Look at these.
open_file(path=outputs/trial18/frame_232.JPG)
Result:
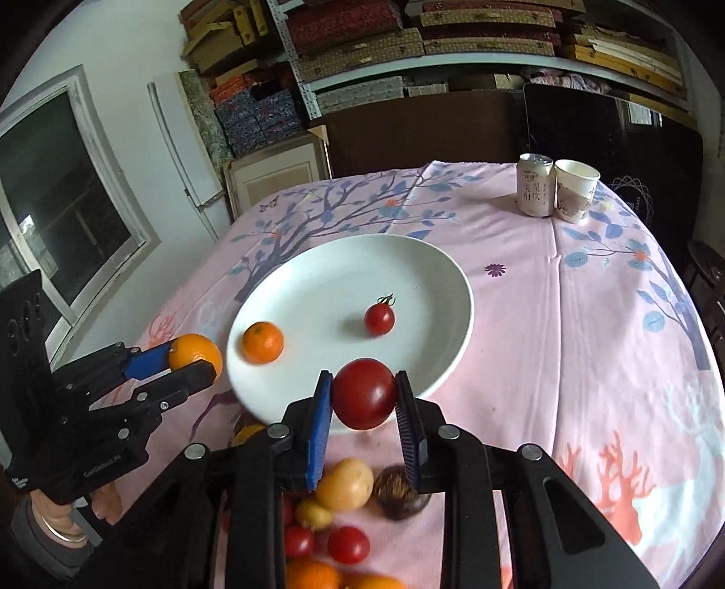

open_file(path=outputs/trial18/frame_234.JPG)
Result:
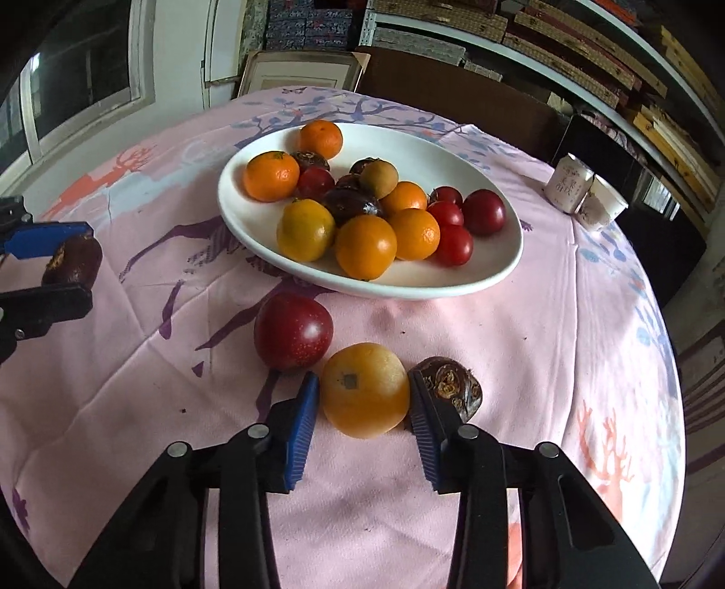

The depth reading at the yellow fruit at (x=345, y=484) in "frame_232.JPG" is 155 mm.
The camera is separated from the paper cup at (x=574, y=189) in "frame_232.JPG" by 286 mm.
